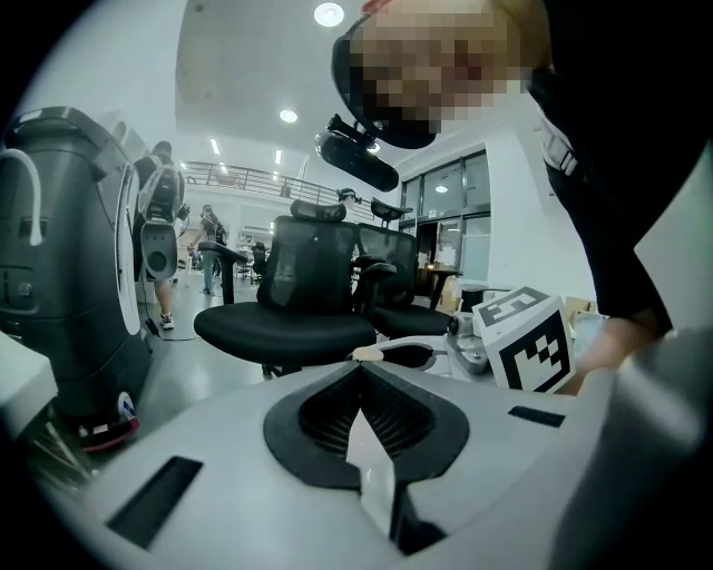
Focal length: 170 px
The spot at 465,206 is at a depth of 399.3 cm.
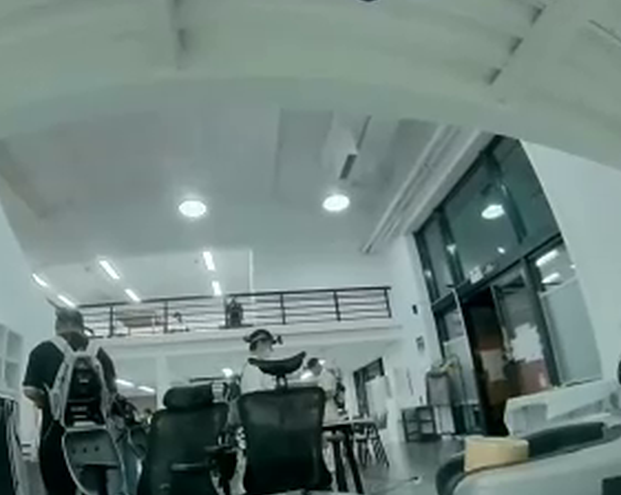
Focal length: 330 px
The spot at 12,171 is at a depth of 513.2 cm.
